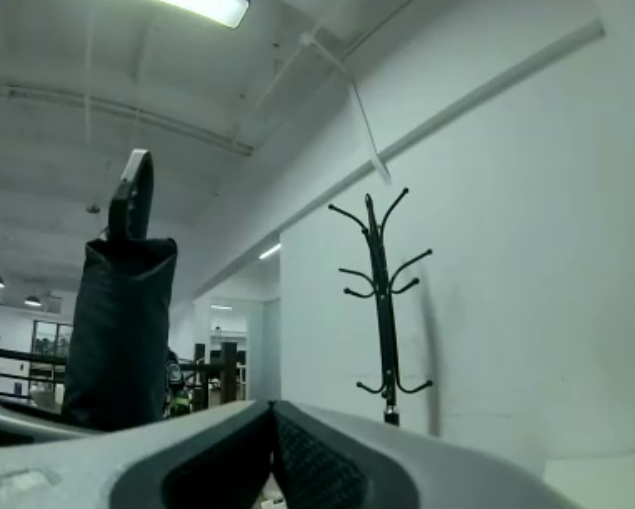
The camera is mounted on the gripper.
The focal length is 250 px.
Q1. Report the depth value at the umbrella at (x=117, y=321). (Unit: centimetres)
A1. 12

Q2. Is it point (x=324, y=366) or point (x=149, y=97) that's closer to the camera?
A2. point (x=324, y=366)

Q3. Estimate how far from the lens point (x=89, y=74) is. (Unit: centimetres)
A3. 150

